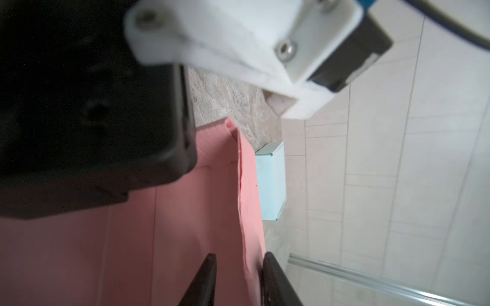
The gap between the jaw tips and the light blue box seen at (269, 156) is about 282 mm.
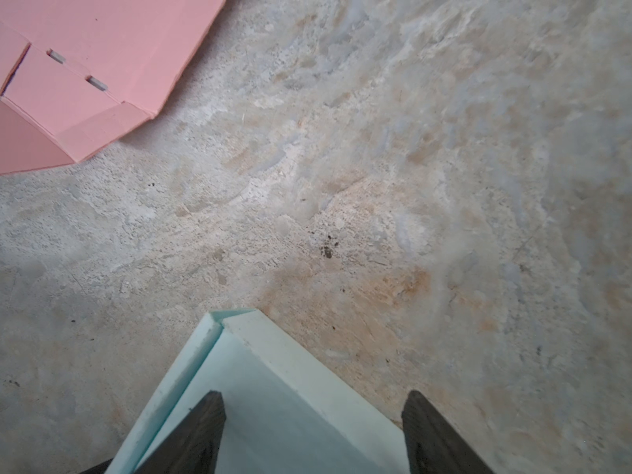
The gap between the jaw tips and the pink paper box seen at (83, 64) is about 245 mm.
